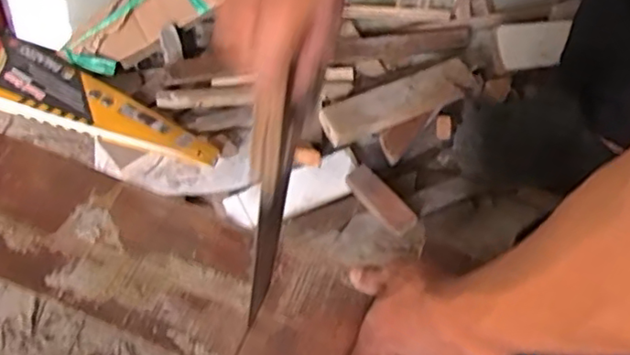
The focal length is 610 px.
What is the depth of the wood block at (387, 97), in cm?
82.4
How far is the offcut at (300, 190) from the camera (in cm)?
78.0
